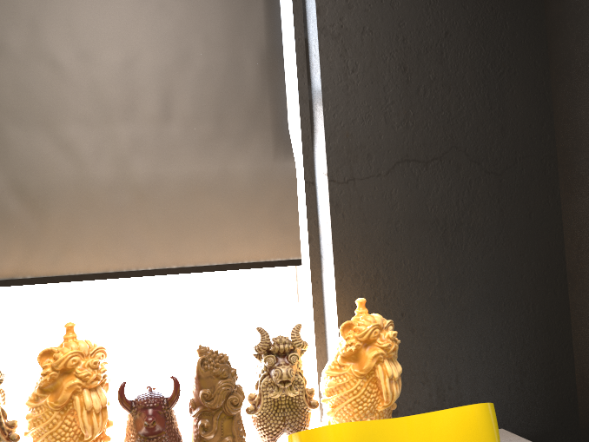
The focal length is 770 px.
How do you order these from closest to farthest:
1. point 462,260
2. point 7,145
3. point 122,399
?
point 122,399, point 7,145, point 462,260

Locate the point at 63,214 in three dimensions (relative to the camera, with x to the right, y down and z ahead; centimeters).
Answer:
(-99, -3, 326)

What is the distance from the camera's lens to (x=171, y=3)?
3.41m

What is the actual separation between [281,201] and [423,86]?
818 mm

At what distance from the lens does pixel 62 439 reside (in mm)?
2582

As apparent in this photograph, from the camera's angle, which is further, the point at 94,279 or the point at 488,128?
the point at 488,128

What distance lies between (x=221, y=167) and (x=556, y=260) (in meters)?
1.59

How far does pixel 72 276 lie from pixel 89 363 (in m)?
0.76

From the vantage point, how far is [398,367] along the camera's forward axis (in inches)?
113

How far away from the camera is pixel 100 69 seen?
3.33m

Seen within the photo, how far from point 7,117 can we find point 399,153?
170 cm

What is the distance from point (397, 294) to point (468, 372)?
1.56 ft

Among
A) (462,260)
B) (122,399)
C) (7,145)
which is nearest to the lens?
(122,399)

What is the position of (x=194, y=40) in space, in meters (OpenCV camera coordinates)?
(-0.45, -0.81, 3.43)

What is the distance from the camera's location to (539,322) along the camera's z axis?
3527 mm

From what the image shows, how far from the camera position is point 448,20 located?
3486 millimetres

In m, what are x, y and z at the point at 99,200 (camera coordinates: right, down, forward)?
(-0.84, -0.09, 3.29)

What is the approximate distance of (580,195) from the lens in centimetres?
343

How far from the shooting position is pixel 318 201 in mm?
3483

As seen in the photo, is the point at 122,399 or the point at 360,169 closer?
the point at 122,399

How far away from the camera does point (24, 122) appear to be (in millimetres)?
3239

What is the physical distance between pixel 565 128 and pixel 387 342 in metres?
1.41
